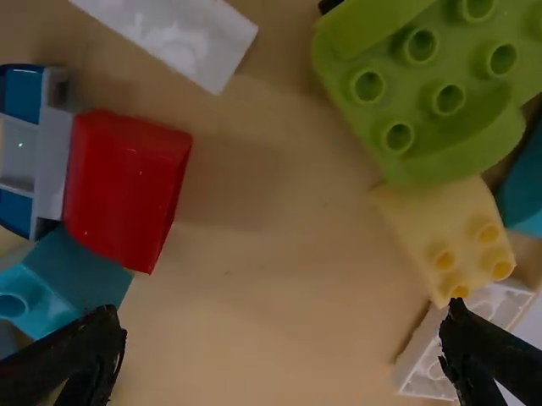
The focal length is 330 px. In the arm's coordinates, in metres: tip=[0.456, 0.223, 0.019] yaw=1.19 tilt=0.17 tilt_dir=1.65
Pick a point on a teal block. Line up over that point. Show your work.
Teal block: at (69, 280)
Spot straight below the gripper: (265, 262)
Offset right in the image ≈ -0.059 m
Offset up in the image ≈ 0.013 m (measured parallel to the ground, though from here the point appears below the landing spot)
Image right, in the arm's axes = (cos(yaw), sin(yaw)) = (cos(1.19), sin(1.19)) = (0.372, 0.928)
Image up, in the arm's axes = (-sin(yaw), cos(yaw)) = (-0.928, 0.372)
Move = offset right * image right + offset up * image up = -0.059 * (0.372, 0.928) + 0.013 * (-0.928, 0.372) = (-0.034, -0.050) m
Goal = tip + move = (0.456, 0.223) + (-0.034, -0.050) = (0.422, 0.173) m
Distance to move = sqrt((-0.034)^2 + (-0.050)^2) = 0.060 m
Lined up before moving (within 0.02 m)? 0.060 >= 0.02, so no
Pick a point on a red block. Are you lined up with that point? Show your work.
Red block: at (128, 187)
Spot straight below the gripper: (265, 262)
Offset right in the image ≈ -0.036 m
Offset up in the image ≈ 0.042 m
Image right, in the arm's axes = (cos(yaw), sin(yaw)) = (cos(1.19), sin(1.19)) = (0.372, 0.928)
Image up, in the arm's axes = (-sin(yaw), cos(yaw)) = (-0.928, 0.372)
Move = offset right * image right + offset up * image up = -0.036 * (0.372, 0.928) + 0.042 * (-0.928, 0.372) = (-0.052, -0.018) m
Goal = tip + move = (0.456, 0.223) + (-0.052, -0.018) = (0.404, 0.205) m
Distance to move = sqrt((-0.052)^2 + (-0.018)^2) = 0.055 m
Lined up (within 0.02 m)? 0.055 >= 0.02, so no
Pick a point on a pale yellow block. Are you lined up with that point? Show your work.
Pale yellow block: at (453, 233)
Spot straight below the gripper: (265, 262)
Offset right in the image ≈ 0.060 m
Offset up in the image ≈ 0.019 m
Image right, in the arm's axes = (cos(yaw), sin(yaw)) = (cos(1.19), sin(1.19)) = (0.372, 0.928)
Image up, in the arm's axes = (-sin(yaw), cos(yaw)) = (-0.928, 0.372)
Move = offset right * image right + offset up * image up = 0.060 * (0.372, 0.928) + 0.019 * (-0.928, 0.372) = (0.005, 0.063) m
Goal = tip + move = (0.456, 0.223) + (0.005, 0.063) = (0.461, 0.286) m
Distance to move = sqrt(0.005^2 + 0.063^2) = 0.063 m
Lined up (within 0.02 m)? 0.063 >= 0.02, so no
